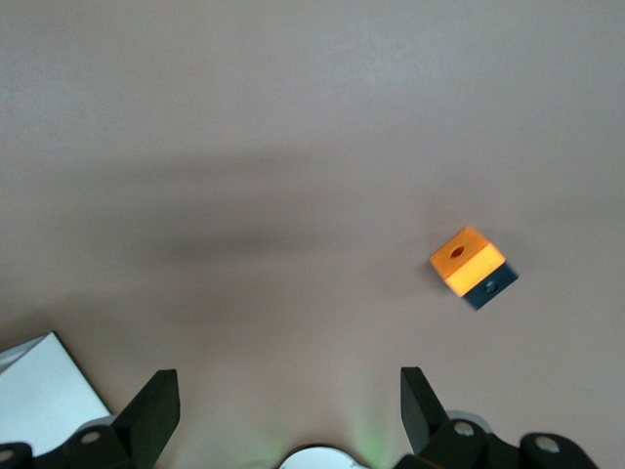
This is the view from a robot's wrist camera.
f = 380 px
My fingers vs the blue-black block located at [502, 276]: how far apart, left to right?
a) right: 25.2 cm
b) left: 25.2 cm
a) right: 25.2 cm
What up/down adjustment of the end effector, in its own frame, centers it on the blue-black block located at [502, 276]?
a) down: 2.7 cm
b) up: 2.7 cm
a) down: 2.7 cm
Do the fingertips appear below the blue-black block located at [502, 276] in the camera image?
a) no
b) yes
b) yes
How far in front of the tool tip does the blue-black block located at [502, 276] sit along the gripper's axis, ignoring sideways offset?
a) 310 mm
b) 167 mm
a) 310 mm
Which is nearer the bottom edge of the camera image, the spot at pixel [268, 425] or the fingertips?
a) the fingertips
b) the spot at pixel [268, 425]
b) the spot at pixel [268, 425]
